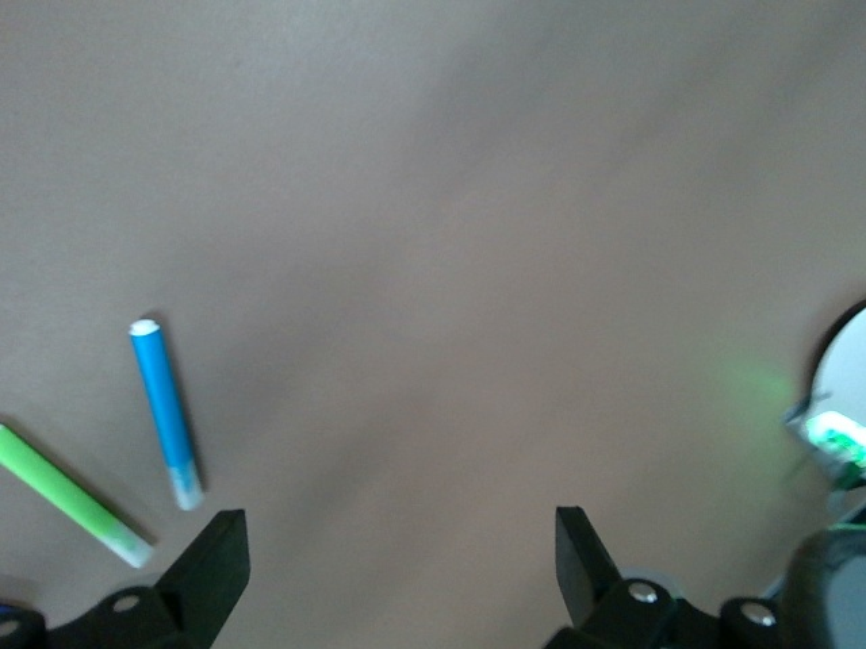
The along-axis distance from the fingertips to the blue marker at pixel (145, 334) works out to 142 mm.
In this image, the blue marker at pixel (145, 334) sits on the gripper's left.
Along the tool axis, the lime-green marker at pixel (19, 459) sits beyond the tool tip by 140 mm.
